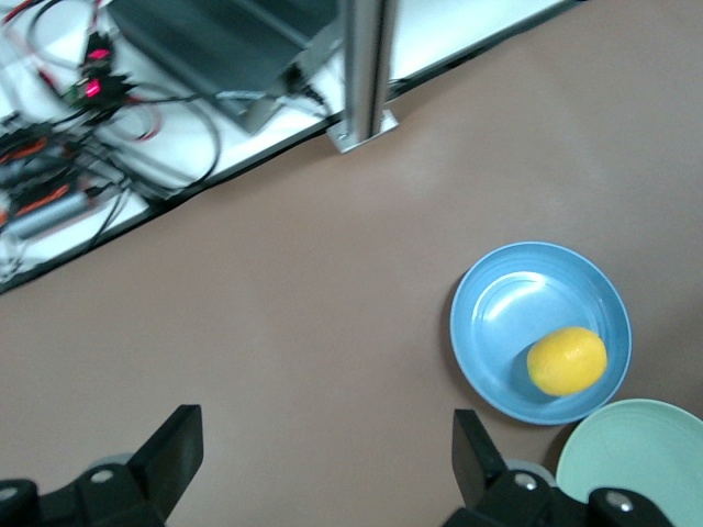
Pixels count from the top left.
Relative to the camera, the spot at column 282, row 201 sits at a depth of 52cm.
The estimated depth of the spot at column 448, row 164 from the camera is 54cm.
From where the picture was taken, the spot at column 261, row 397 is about 46cm away.
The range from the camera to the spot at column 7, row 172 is 48cm.
